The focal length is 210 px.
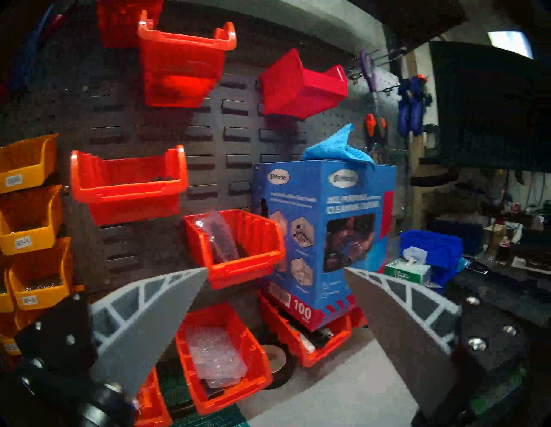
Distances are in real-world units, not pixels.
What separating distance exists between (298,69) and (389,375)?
559 millimetres

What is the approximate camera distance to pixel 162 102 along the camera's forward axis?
0.924 ft

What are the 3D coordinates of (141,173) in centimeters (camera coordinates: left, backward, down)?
(19.6, -28.9, -6.0)

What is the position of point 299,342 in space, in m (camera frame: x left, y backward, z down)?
(-0.036, -0.292, 0.187)

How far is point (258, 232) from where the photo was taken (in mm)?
312

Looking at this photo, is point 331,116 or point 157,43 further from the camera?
point 331,116

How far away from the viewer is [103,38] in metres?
0.222

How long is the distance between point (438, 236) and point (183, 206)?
799 mm

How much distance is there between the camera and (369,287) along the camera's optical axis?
3.37 inches

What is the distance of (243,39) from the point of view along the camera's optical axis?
0.368m

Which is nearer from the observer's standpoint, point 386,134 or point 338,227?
point 338,227

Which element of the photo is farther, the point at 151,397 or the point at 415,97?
the point at 415,97

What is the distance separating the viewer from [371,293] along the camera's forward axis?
8.4 centimetres

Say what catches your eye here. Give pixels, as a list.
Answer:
- red bins [240, 241]

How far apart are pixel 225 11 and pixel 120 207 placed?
42.1 cm

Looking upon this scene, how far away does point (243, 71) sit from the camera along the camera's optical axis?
0.376 m

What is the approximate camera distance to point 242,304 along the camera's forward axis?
0.427 m

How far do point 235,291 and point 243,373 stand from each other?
0.169 m
